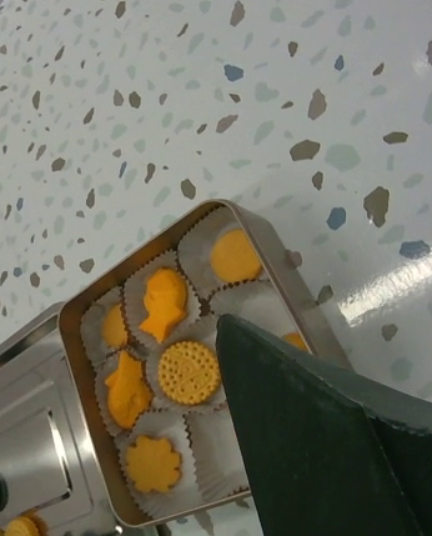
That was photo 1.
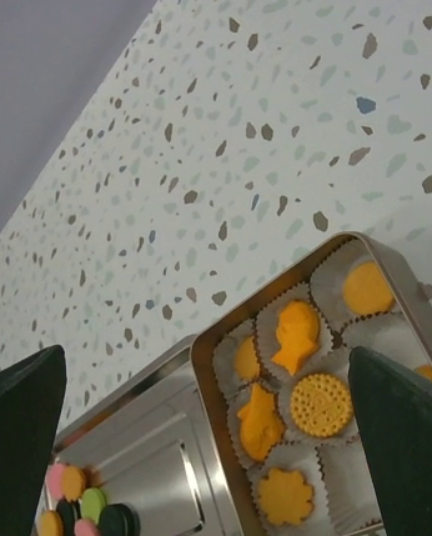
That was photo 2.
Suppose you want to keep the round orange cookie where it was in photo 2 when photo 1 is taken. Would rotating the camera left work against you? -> no
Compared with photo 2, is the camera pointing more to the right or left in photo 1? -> right
